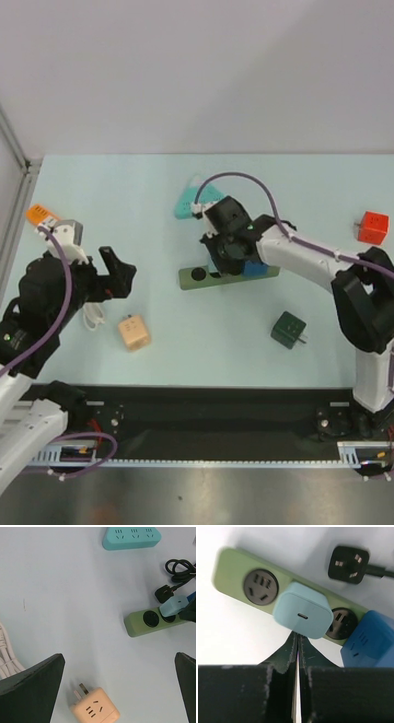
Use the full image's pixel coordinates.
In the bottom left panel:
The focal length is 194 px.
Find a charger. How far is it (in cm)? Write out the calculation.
Pixel: (174, 606)
Opposite edges: (162, 615), (184, 596)
Apparent size = √((184 − 162)² + (615 − 596)²) = 29 px
Real size ≈ 5.9 cm
Depth = focal length × real size ÷ apparent size = 194 × 5.9 ÷ 29 = 39.5 cm
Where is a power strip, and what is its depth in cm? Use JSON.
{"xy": [133, 627], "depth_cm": 39.1}
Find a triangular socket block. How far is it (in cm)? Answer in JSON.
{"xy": [131, 533], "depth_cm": 45.6}
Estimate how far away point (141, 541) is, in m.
0.462
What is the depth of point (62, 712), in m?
0.329
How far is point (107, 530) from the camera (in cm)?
44.6
